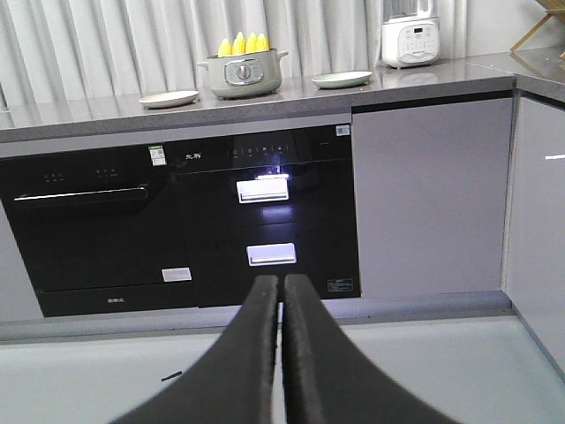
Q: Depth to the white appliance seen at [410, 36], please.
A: 5.2 feet
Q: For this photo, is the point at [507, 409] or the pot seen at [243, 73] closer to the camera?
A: the point at [507, 409]
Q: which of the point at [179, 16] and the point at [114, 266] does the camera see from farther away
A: the point at [179, 16]
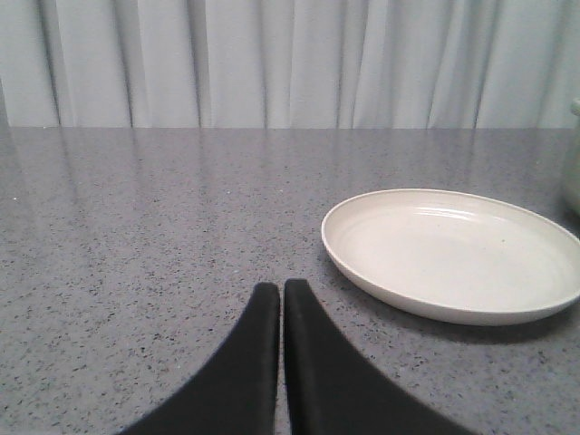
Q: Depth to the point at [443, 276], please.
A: 1.1 feet
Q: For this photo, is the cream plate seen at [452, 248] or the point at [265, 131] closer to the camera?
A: the cream plate seen at [452, 248]
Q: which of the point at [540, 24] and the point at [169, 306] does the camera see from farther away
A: the point at [540, 24]
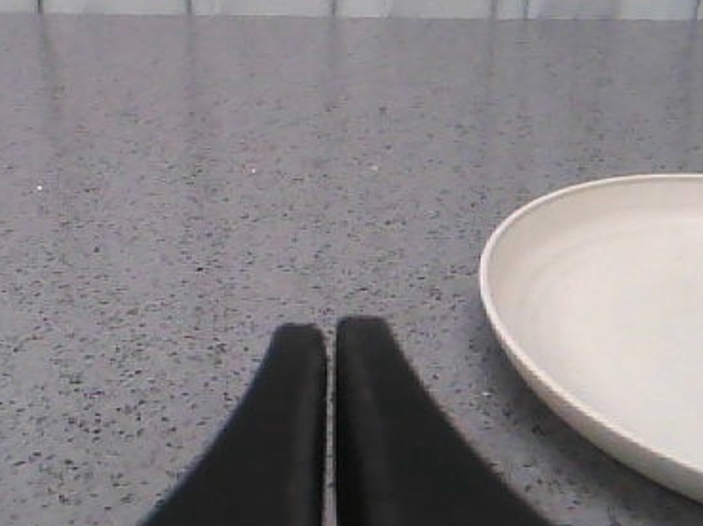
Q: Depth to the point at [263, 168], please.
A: 1.6 feet
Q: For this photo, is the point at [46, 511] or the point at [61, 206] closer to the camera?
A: the point at [46, 511]
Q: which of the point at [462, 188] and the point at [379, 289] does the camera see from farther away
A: the point at [462, 188]
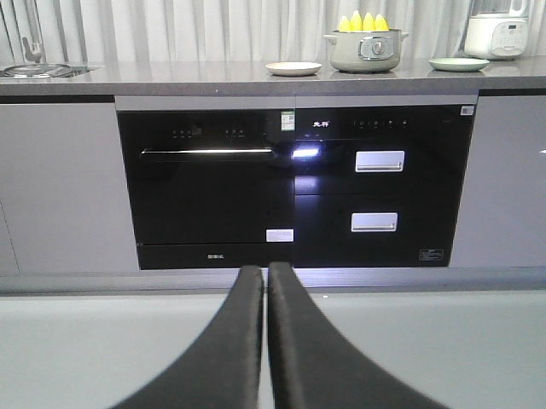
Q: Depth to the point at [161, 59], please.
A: 6.3 feet
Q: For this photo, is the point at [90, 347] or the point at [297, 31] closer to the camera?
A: the point at [90, 347]
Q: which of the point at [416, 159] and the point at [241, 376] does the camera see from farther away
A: the point at [416, 159]
